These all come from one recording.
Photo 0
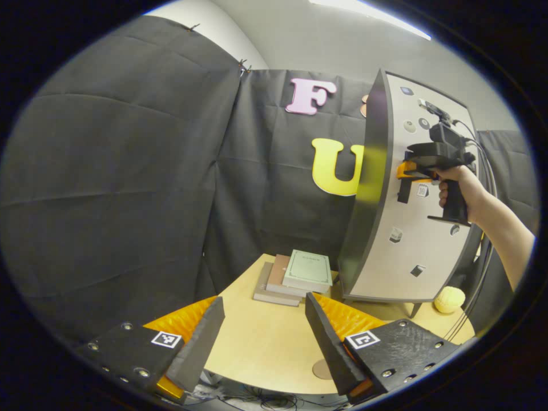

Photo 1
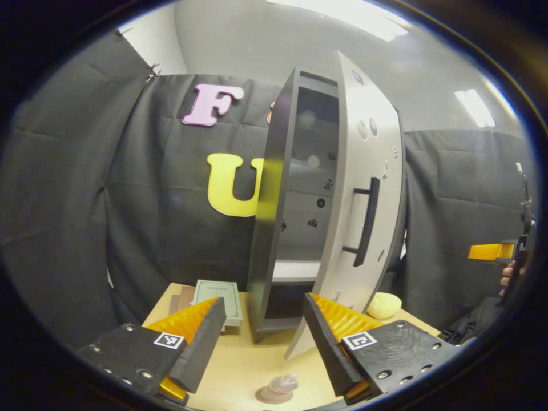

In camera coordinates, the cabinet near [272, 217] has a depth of 17.4 inches.
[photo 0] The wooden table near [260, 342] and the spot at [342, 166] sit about 37.2 inches from each other.
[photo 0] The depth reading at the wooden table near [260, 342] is 15.0 inches.
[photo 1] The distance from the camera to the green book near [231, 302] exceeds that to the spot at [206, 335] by 19.3 inches.
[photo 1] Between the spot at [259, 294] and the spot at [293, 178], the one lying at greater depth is the spot at [293, 178].
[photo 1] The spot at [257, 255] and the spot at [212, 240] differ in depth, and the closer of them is the spot at [257, 255].
